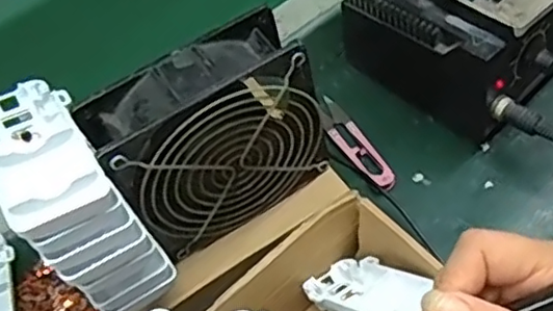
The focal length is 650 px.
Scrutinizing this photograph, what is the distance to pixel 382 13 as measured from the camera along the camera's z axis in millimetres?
481

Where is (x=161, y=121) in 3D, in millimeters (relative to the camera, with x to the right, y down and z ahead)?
(-56, -17, 333)

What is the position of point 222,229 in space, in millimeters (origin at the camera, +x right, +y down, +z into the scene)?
(-33, 47, 419)

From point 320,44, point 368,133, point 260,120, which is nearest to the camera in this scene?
point 260,120

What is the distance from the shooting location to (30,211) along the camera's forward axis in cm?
31.5

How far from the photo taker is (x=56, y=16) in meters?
0.668

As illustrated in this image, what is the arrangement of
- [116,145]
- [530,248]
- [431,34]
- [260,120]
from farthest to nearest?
[431,34], [260,120], [116,145], [530,248]

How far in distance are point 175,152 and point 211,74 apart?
4.5 cm

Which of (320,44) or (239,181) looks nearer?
(239,181)

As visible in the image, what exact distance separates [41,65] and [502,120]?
0.431 meters

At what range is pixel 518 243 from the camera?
261 mm

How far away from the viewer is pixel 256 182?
15.73 inches

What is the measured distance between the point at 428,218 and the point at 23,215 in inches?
10.60

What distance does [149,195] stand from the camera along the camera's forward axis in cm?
35.9

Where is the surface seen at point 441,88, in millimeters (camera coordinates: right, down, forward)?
(124, -50, 483)

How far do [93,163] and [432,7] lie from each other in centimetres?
26.3

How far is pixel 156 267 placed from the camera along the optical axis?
1.247 ft

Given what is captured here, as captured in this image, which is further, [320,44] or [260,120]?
[320,44]

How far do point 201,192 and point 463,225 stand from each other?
0.193 metres

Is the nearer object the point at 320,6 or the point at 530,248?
the point at 530,248

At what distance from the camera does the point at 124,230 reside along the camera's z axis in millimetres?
339

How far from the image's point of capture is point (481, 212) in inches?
18.14

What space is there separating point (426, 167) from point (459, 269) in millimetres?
234
